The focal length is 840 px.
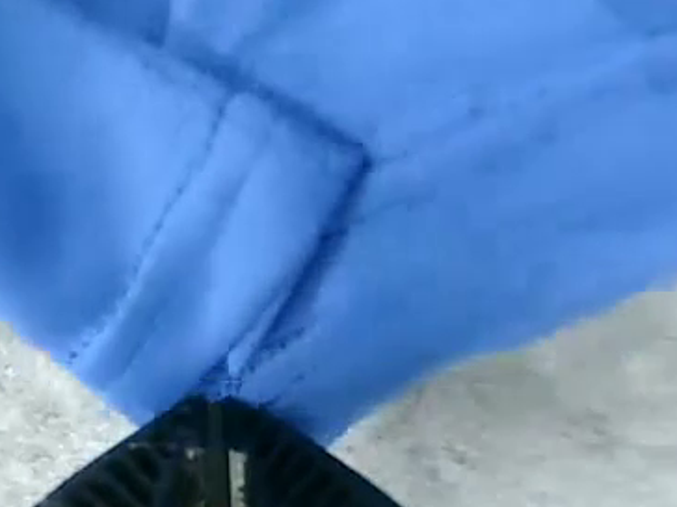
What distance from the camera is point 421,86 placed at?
117mm

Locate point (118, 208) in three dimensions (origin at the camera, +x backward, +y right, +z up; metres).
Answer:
(-0.126, -0.033, 0.007)

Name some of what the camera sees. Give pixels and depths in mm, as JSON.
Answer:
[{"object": "blue shirt", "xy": [252, 117], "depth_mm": 120}]

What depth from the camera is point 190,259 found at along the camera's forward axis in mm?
127

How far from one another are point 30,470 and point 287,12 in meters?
0.104

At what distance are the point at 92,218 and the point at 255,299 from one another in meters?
0.028

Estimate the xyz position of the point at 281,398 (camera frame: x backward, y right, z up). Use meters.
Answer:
(-0.134, -0.009, -0.023)

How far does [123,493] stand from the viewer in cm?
10.4

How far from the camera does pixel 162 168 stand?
0.123 meters

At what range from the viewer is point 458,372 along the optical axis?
0.437ft

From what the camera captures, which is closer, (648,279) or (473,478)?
(648,279)

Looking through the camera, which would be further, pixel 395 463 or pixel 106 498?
pixel 395 463

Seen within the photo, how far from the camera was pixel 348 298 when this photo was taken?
0.128m

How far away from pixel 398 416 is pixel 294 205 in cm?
4.3

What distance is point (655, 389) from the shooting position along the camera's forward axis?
134mm

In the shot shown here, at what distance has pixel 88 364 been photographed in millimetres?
136
